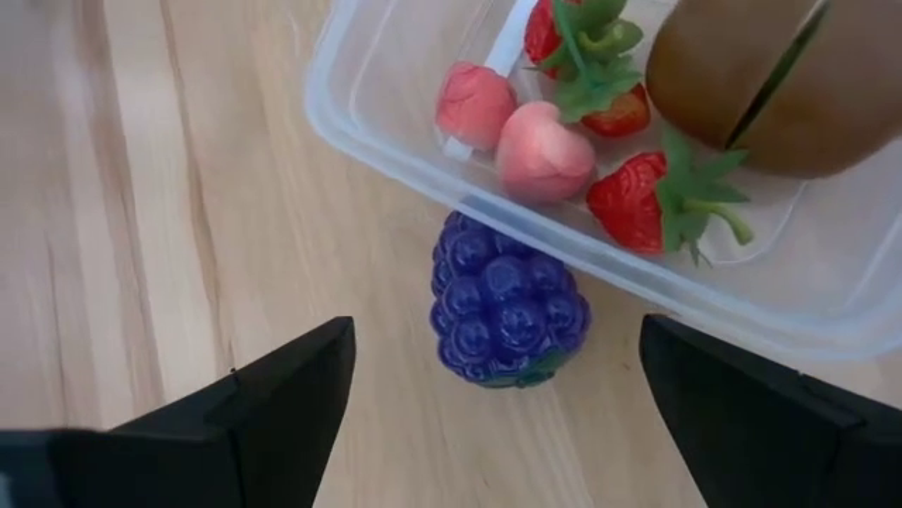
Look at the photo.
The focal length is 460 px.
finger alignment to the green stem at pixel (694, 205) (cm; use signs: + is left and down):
-5.6, -2.5
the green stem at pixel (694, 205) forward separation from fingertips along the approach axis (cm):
2.6
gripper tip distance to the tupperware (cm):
10.3
